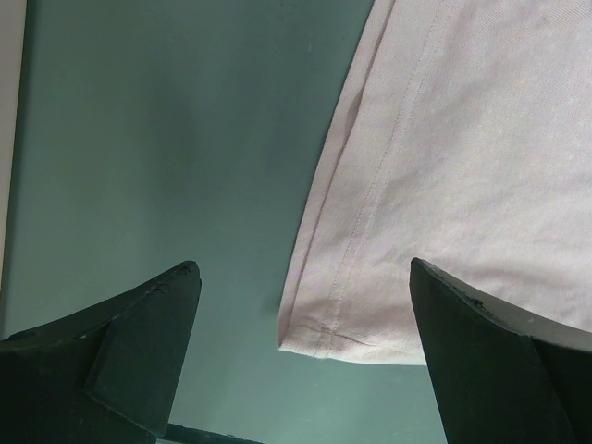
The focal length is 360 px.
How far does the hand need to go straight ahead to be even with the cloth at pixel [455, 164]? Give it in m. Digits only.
0.059
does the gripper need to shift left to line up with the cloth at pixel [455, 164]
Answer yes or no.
No
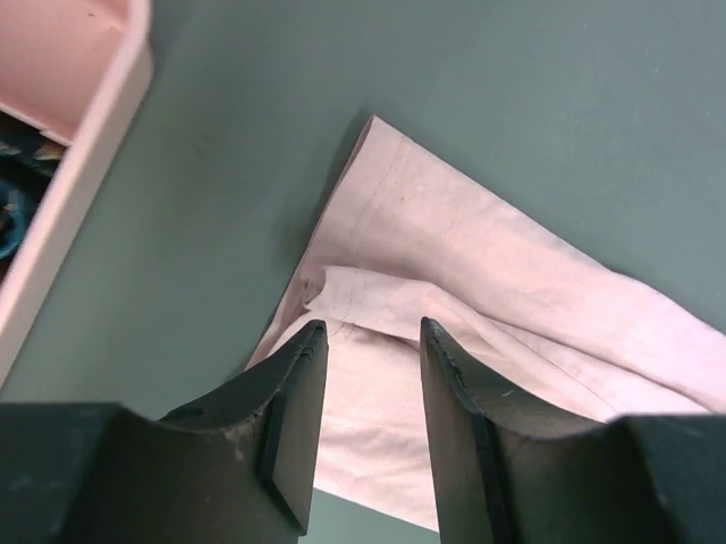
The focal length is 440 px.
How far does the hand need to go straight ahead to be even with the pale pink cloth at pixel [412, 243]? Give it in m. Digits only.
0.100
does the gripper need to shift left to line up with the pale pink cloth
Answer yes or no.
No
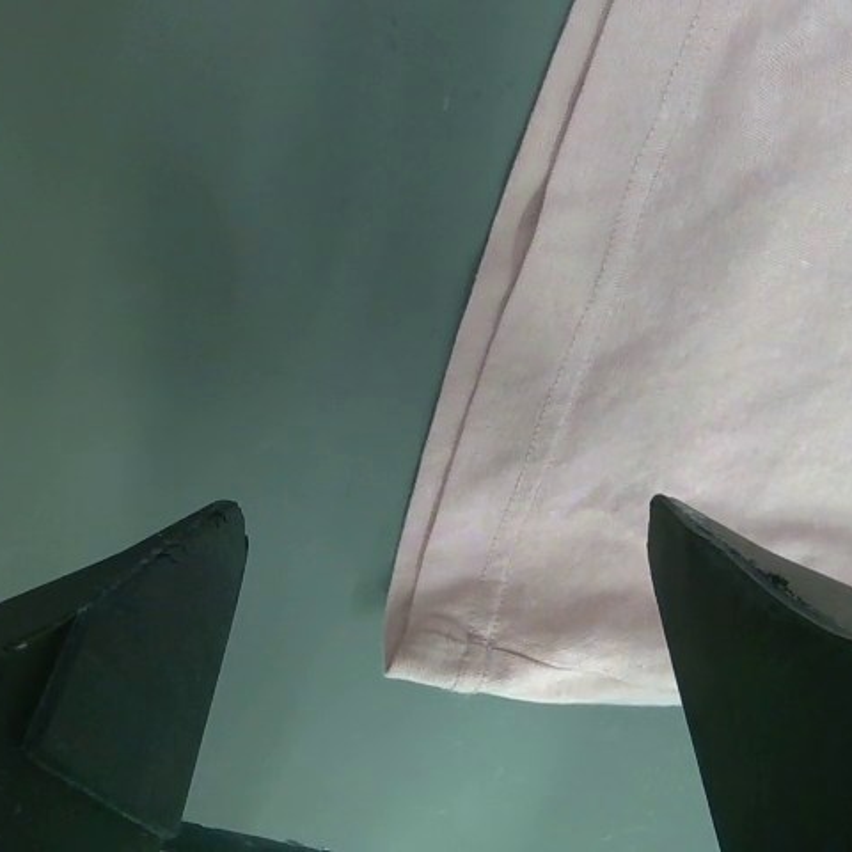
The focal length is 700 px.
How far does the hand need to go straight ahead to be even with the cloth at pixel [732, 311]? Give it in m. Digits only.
0.061
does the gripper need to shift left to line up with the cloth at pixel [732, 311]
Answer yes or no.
No
